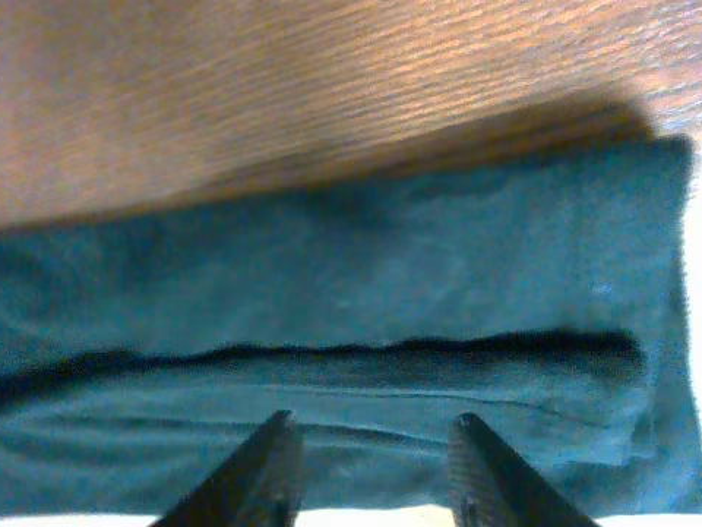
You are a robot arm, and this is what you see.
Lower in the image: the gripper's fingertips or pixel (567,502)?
Pixel (567,502).

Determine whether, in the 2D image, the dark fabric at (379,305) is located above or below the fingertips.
Above.

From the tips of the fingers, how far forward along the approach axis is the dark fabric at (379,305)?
7.1 cm.

